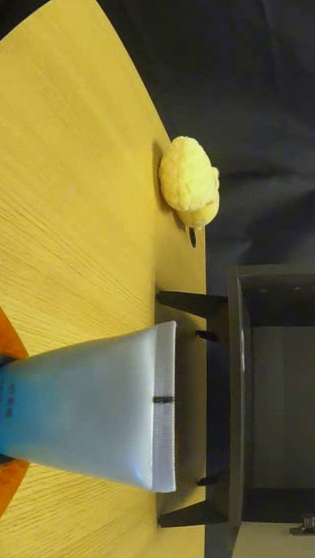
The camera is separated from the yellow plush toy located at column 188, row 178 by 0.565m.
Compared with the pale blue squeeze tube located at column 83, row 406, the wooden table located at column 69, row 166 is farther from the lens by 0.235m.
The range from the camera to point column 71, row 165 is 0.323m.
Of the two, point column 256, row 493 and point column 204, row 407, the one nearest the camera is point column 256, row 493.
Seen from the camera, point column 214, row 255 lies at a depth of 0.996m.
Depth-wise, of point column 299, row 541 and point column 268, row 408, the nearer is point column 299, row 541.
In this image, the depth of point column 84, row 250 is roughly 0.327m.
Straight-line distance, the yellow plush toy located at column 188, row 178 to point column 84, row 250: 0.315m.
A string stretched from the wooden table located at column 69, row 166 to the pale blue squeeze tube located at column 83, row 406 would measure 0.294m.
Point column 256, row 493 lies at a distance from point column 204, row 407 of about 0.302m.
